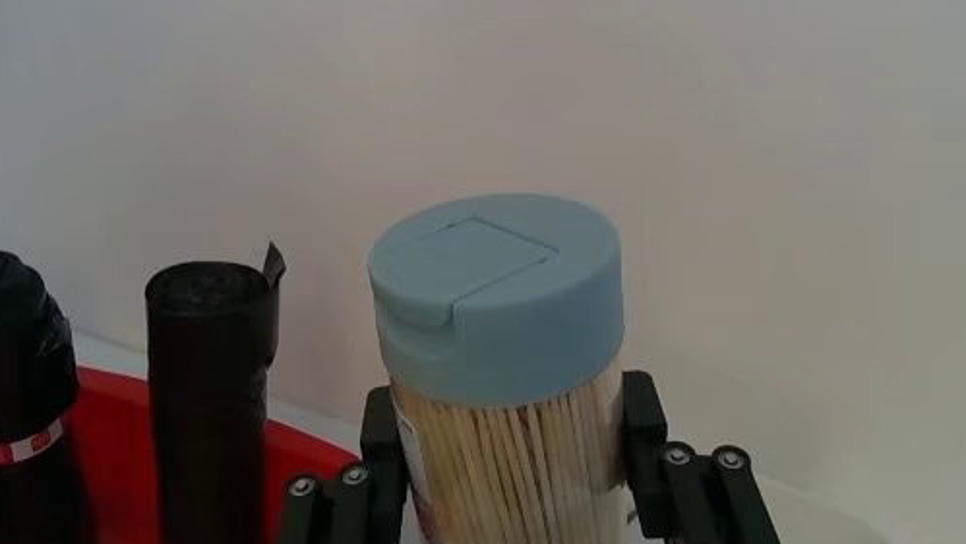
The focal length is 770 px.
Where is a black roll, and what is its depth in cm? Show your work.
Position in the image: (211, 310)
Edge pixels: (153, 424), (264, 424)
Size in the image = 264 − 153 = 111 px
Real size ≈ 4.2 cm
Distance from the camera = focal length × real size / size in the image = 770 × 4.2 / 111 = 29.1 cm
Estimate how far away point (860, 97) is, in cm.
30.4
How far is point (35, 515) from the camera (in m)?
0.317
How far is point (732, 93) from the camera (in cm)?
31.8
